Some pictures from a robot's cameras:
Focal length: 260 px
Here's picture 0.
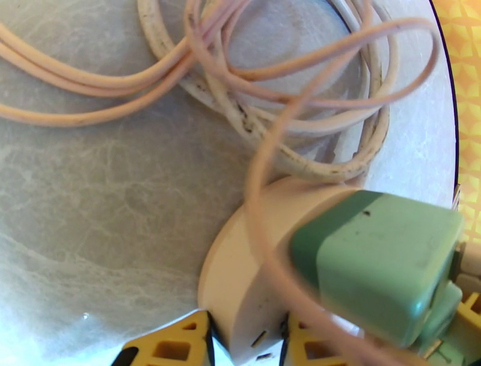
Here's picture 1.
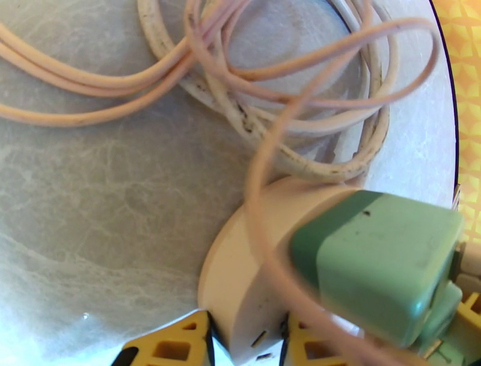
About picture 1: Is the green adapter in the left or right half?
right

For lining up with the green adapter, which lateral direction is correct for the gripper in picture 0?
right

